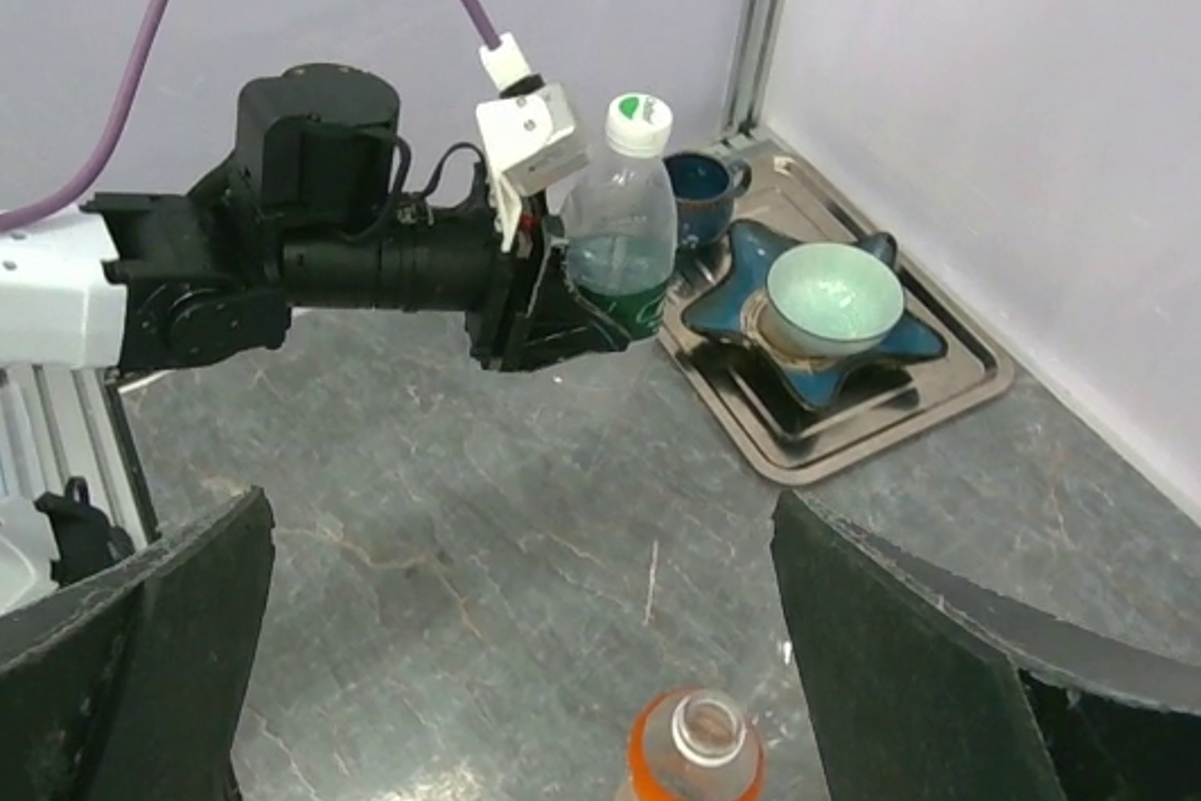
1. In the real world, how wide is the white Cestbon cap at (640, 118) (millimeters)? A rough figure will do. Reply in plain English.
Close to 32 millimetres.
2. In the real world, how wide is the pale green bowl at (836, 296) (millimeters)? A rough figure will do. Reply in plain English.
Close to 106 millimetres.
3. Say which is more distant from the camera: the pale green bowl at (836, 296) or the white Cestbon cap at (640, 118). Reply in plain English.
My answer is the pale green bowl.
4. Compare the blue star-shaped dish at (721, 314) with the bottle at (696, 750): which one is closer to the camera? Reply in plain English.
The bottle, by the look of it.
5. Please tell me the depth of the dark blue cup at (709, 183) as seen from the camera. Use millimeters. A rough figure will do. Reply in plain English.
The depth is 834 millimetres.
